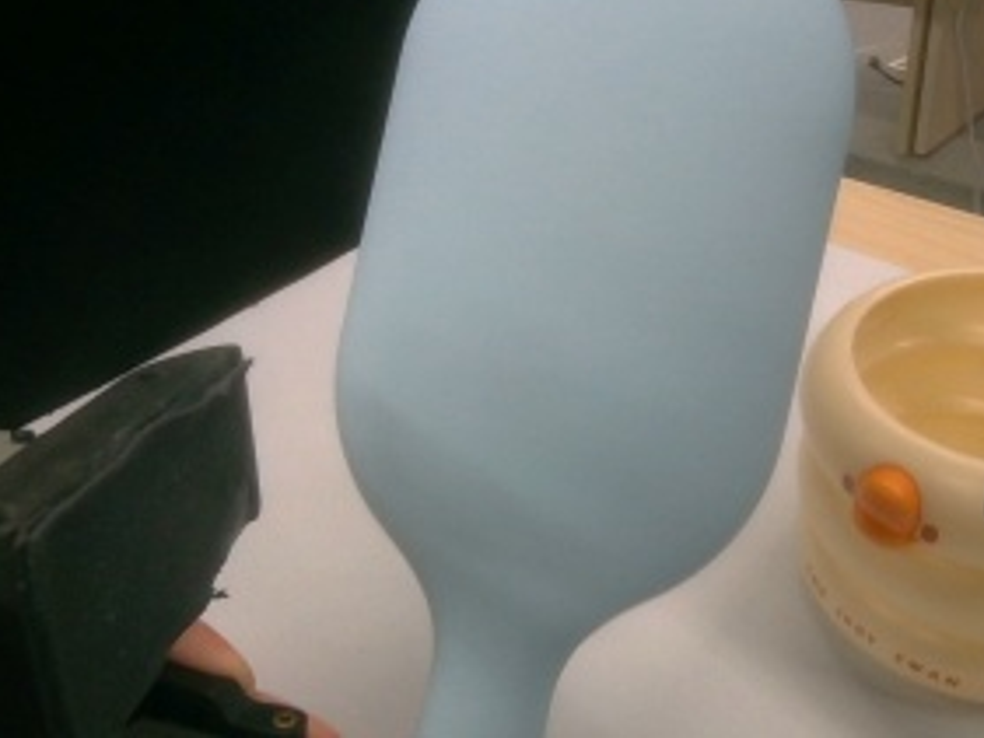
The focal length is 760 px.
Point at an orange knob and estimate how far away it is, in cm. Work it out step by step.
Location: (887, 491)
Edges: (856, 505), (919, 505)
Size in pixels = 919 - 856 = 63 px
Real size ≈ 1.5 cm
Distance = focal length * real size / size in pixels = 760 * 1.5 / 63 = 18.1 cm
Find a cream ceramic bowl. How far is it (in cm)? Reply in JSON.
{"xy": [940, 606], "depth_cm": 20.2}
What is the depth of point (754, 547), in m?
0.283
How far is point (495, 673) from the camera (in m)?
0.114
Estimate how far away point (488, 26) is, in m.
0.113
